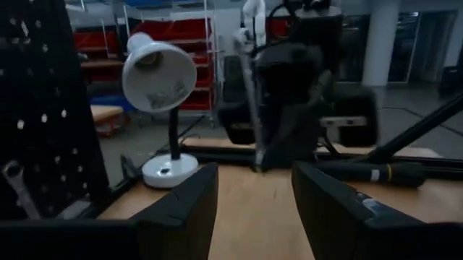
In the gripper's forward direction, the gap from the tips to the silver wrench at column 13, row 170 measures 16.0 centimetres.
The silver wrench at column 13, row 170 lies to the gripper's left.
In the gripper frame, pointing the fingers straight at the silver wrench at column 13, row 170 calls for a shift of 28.8 centimetres left and 8.9 centimetres down.
